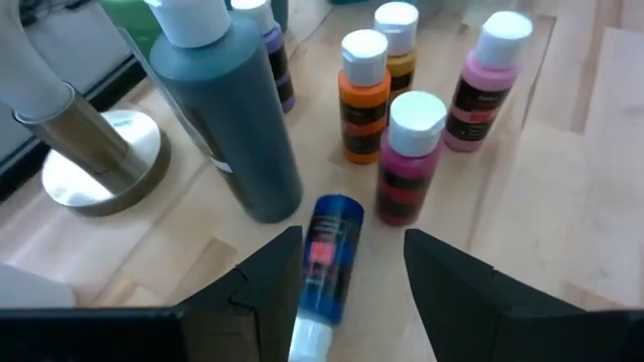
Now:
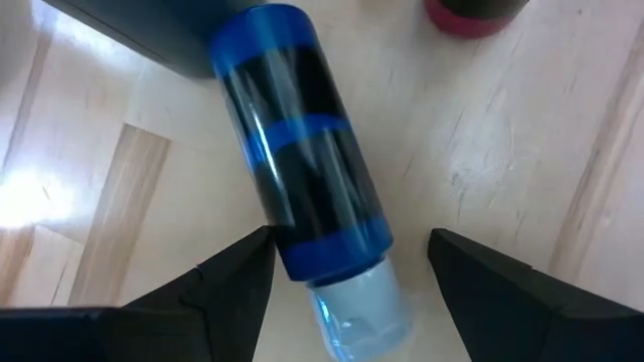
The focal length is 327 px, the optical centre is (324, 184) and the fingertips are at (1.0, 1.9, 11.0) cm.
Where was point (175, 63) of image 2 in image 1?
[256, 211]
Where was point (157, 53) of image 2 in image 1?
[250, 203]
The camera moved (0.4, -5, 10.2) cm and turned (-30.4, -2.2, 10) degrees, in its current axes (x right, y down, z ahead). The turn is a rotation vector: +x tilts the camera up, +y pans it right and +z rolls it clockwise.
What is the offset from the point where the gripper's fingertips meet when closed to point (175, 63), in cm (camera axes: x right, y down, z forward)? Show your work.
Match in image 1: (256, 211)
Lens distortion: small
Corrected for the turn = (256, 211) rotated by (30.4, 2.2, -10) degrees = (253, 40)
Disparity in x = 253 - 175 = 78 px
Pixels from centre = 253 - 324 = -71 px
Depth = (focal length * move right - pixels from centre * move ahead) / disparity = (327 * 0.4 - (-71) * 10.2) / 78 = (130.8 - (-724.2)) / 78 = 855 / 78 = 11.0 cm
Right of the camera = (x - centre x) * depth / focal length = (175 - 324) * 11.0 / 327 = -5.0 cm
Down from the camera = (y - centre y) * depth / focal length = (63 - 184) * 11.0 / 327 = -4.1 cm
Offset = (right, down, depth) - fingertips = (-5.0, -4.1, 11.0) - (1.0, 1.9, 11.0) = (-6.0, -6.0, 0.0) cm
Between the fingers? no
